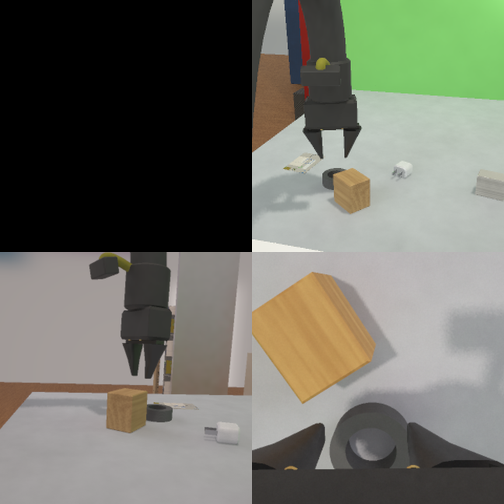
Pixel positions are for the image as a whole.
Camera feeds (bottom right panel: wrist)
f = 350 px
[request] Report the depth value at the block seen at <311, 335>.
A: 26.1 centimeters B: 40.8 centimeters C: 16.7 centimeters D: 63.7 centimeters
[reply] C
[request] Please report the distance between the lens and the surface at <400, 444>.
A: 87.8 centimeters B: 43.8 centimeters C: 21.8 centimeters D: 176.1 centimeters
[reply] C
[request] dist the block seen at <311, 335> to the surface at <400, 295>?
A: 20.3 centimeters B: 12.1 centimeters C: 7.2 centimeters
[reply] C
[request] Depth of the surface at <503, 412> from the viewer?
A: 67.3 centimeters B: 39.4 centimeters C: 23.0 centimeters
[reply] C
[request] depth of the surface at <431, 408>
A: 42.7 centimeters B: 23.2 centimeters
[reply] B
